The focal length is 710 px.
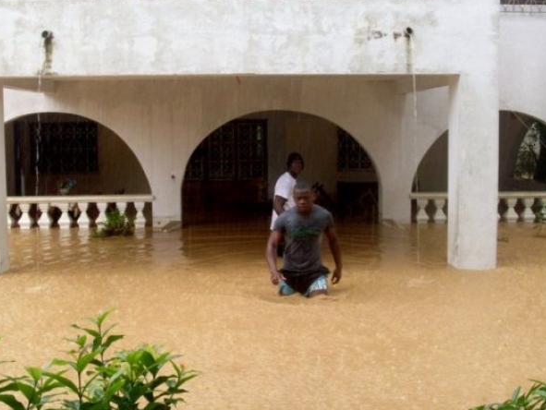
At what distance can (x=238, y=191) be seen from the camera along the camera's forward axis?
17093 mm

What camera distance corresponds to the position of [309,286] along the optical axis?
727cm

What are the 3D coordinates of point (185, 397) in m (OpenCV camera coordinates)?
(-0.58, 1.27, 4.71)

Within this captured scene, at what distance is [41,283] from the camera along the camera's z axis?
8.23 m

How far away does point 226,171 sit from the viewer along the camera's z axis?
1705cm

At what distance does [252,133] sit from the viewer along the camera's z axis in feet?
55.5

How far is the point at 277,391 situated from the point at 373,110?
8768mm

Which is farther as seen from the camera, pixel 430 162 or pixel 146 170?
pixel 430 162

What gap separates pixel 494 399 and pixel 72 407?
299 centimetres

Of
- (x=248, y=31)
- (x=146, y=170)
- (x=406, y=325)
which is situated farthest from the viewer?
(x=146, y=170)

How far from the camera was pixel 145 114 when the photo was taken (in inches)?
505

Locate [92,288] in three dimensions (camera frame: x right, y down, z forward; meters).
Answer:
(-2.01, 0.93, 7.98)

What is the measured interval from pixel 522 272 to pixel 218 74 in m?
4.31

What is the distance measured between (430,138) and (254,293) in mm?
6341

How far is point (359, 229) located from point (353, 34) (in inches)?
196

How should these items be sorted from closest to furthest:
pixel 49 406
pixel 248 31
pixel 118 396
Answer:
pixel 118 396 < pixel 49 406 < pixel 248 31

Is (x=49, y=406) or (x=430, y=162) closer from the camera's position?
(x=49, y=406)

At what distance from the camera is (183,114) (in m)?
12.8

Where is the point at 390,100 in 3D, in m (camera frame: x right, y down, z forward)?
(2.12, -1.89, 12.89)

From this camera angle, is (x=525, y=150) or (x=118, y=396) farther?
(x=525, y=150)

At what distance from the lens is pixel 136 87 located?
1275cm

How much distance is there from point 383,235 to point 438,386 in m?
6.94

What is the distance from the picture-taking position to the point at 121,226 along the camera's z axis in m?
12.0
